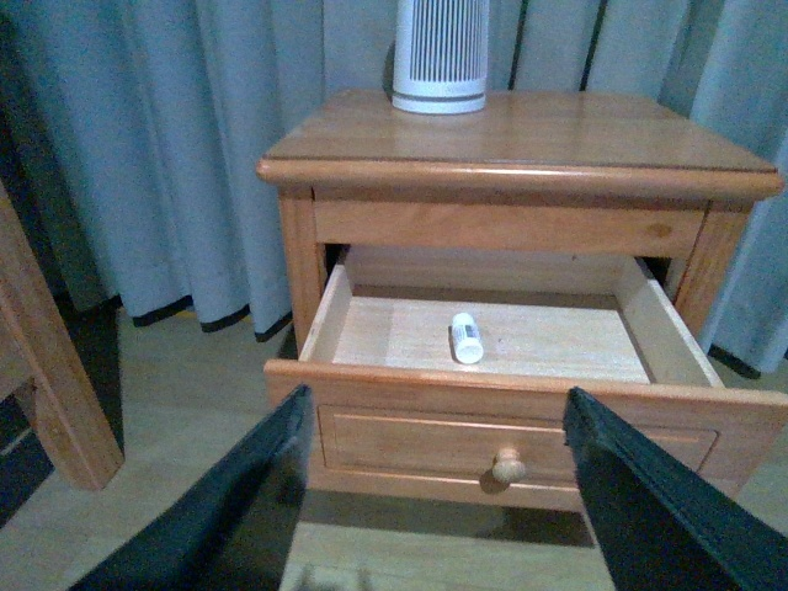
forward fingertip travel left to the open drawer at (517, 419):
8 inches.
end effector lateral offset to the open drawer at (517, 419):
Right 3 inches.
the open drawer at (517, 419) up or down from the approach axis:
Down.
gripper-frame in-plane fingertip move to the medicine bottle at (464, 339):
Right 3 inches, down 9 inches.
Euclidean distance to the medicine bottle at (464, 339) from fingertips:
16 inches.
